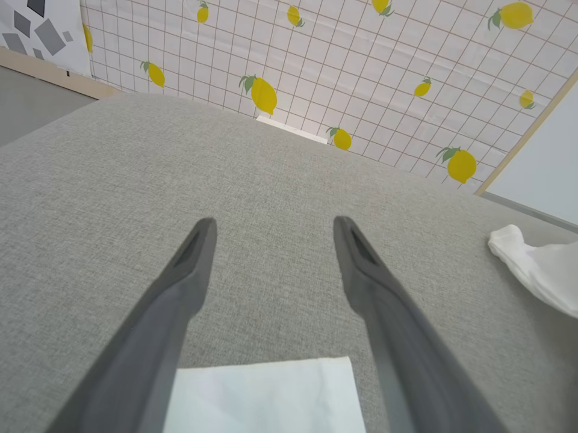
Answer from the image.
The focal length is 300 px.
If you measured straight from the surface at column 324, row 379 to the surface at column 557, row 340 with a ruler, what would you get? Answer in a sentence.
The segment joining the surface at column 324, row 379 and the surface at column 557, row 340 has a length of 0.184 m.
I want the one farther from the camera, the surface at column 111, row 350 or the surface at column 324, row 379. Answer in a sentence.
In terms of distance to the camera, between the surface at column 111, row 350 and the surface at column 324, row 379 the larger belongs to the surface at column 324, row 379.
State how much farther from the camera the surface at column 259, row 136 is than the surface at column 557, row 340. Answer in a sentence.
Relative to the camera, the surface at column 259, row 136 is deeper than the surface at column 557, row 340 by 0.120 m.
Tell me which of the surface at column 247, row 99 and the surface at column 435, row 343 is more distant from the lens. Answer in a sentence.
Given the surface at column 247, row 99 and the surface at column 435, row 343, the farther one from the lens is the surface at column 247, row 99.
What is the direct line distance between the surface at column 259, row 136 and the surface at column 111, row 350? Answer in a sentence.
Taking depth into account, the surface at column 259, row 136 and the surface at column 111, row 350 are 0.304 m apart.
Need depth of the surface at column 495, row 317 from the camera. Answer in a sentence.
Along the camera's viewing axis, the surface at column 495, row 317 is 0.217 m out.
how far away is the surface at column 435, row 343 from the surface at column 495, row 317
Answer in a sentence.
From the surface at column 495, row 317 to the surface at column 435, row 343 it is 0.194 m.
